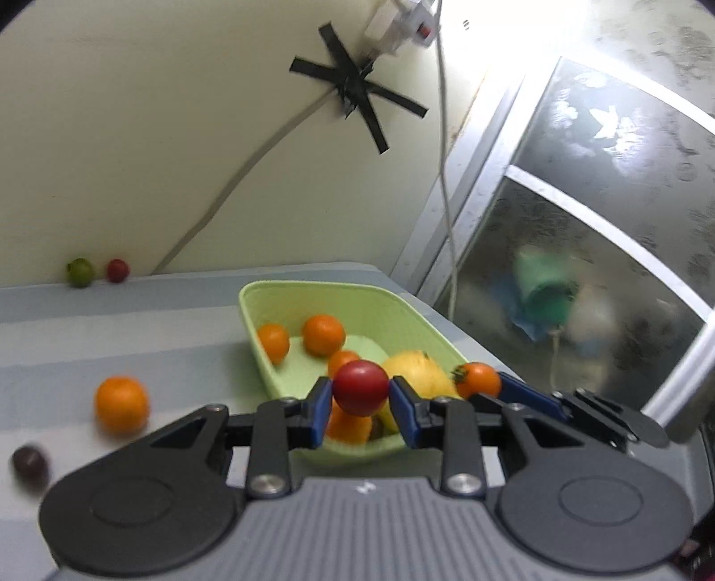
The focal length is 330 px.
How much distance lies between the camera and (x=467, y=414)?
89mm

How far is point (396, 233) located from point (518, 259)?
0.743ft

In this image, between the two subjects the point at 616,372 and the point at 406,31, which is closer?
the point at 406,31

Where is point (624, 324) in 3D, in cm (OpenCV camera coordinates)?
(42.0, 2.6, 42.3)

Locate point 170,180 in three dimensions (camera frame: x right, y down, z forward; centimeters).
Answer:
(-20.2, -13.2, 28.2)

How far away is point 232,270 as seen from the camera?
39.9 centimetres

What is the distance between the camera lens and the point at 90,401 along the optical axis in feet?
0.537

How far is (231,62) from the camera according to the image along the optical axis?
0.795ft

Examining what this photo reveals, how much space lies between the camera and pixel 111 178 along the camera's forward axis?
9.22 inches

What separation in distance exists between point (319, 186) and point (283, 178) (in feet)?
0.195

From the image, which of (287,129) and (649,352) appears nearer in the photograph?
(287,129)

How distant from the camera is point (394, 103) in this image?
40.2 cm

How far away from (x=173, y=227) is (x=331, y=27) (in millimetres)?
288

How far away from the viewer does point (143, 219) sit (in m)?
0.285

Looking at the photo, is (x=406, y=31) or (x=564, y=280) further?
(x=564, y=280)

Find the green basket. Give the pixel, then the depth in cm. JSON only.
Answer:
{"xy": [313, 295], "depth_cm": 31.5}

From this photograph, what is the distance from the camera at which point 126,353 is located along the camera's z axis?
8.45 inches

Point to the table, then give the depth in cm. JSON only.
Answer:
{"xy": [90, 322], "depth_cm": 21.9}

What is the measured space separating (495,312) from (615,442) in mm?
450
